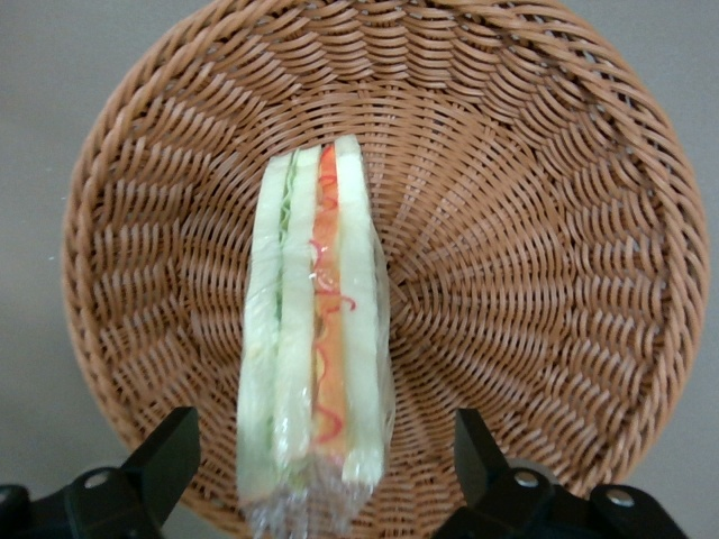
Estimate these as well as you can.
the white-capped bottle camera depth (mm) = Not in this picture
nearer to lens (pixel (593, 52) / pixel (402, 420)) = pixel (593, 52)
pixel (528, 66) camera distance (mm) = 181
